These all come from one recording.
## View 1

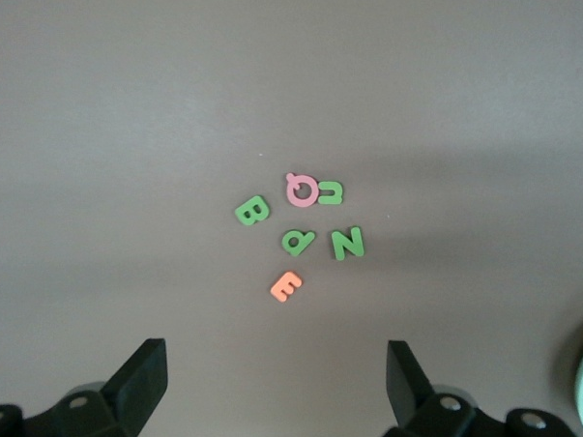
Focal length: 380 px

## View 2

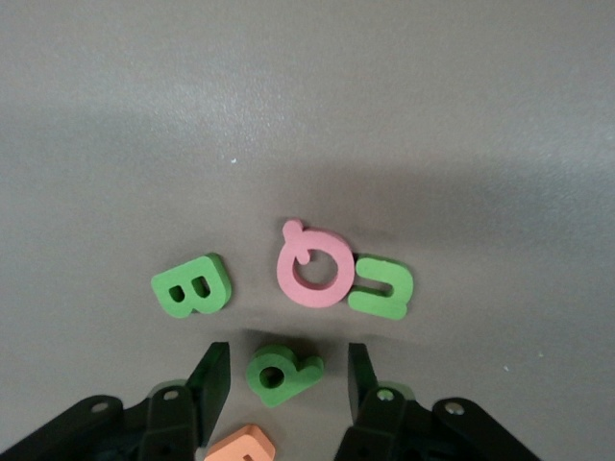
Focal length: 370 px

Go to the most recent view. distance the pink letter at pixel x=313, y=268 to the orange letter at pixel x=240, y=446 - 9.4 cm
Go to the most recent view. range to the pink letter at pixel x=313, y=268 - 15.9 cm
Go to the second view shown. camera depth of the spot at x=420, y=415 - 11.2 cm
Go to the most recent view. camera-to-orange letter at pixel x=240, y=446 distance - 17.6 cm
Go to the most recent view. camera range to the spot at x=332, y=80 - 14.4 cm
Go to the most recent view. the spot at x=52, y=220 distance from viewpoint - 17.0 cm
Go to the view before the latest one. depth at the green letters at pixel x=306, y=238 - 39.2 cm
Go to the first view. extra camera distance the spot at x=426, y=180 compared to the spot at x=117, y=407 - 26.7 cm
